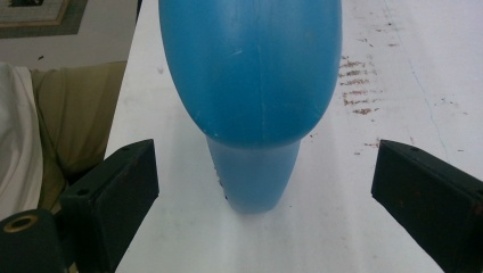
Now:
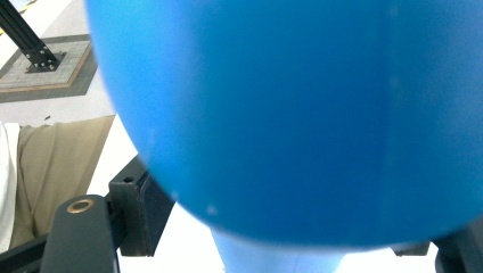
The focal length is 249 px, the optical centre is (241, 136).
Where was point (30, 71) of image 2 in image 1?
[13, 4]
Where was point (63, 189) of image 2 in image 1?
[78, 129]
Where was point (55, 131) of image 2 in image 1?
[64, 76]
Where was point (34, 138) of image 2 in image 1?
[46, 82]
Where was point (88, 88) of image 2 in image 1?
[79, 26]
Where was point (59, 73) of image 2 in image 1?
[46, 8]
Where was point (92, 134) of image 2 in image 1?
[99, 80]
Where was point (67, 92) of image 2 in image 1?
[58, 30]
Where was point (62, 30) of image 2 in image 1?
out of view
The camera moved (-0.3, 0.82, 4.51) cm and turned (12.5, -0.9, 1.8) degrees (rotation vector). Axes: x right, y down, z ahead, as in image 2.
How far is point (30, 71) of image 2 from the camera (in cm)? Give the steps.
Match in image 1: (13, 4)
Lens distortion: small
With the camera's turn undone = (13, 4) rotated by (-12.5, 0.9, -1.8) degrees = (35, 75)
Parallax in x = 35 - 30 = 5 px, too small to triangulate
Estimated depth ≈ 130.8 cm
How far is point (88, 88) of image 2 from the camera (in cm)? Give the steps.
Match in image 1: (79, 26)
Lens distortion: small
With the camera's turn undone = (79, 26) rotated by (-12.5, 0.9, -1.8) degrees = (92, 91)
Parallax in x = 92 - 88 = 4 px, too small to triangulate
Estimated depth ≈ 124.8 cm
